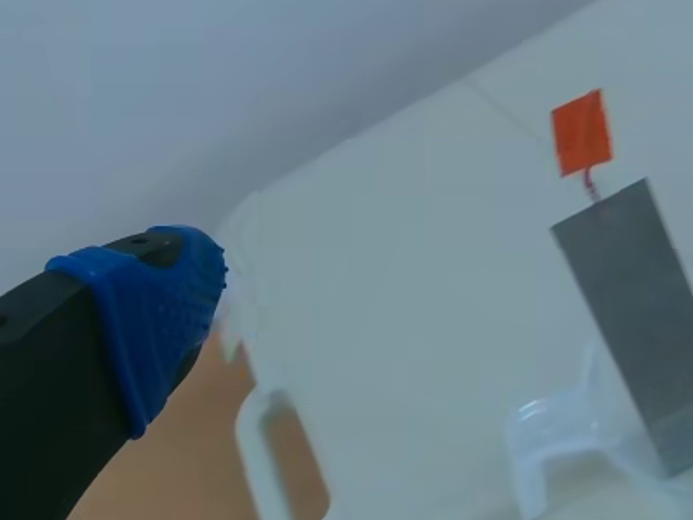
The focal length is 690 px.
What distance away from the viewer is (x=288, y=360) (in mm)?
478

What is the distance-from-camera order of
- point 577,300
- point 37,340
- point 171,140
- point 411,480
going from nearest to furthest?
point 37,340
point 411,480
point 577,300
point 171,140

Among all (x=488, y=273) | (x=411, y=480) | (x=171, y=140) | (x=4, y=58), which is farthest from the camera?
(x=171, y=140)

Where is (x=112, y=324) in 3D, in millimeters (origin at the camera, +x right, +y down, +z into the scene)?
(-29, 8, 91)

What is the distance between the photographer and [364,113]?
0.777 metres

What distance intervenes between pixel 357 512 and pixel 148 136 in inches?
18.51

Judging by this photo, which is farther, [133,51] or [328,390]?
[133,51]

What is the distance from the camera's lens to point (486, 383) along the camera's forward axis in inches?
15.97

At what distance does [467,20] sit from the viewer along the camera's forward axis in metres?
0.752

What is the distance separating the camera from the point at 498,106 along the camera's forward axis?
0.584 metres

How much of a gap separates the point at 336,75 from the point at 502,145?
258 mm

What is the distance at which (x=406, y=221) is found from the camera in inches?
20.88

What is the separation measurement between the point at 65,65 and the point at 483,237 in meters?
0.420

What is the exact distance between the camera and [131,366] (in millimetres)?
98

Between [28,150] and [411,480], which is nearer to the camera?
[411,480]

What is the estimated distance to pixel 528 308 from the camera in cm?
43.0

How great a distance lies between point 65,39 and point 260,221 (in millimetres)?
246

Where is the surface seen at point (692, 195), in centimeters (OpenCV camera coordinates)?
(23.4, -4.3, 43.8)

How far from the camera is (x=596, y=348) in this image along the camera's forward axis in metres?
0.391

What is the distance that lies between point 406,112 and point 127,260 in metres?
0.561

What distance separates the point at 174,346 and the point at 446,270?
38.5 cm

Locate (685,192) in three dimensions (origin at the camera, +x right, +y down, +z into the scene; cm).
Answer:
(23.1, -4.6, 44.2)

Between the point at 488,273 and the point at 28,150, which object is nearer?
the point at 488,273
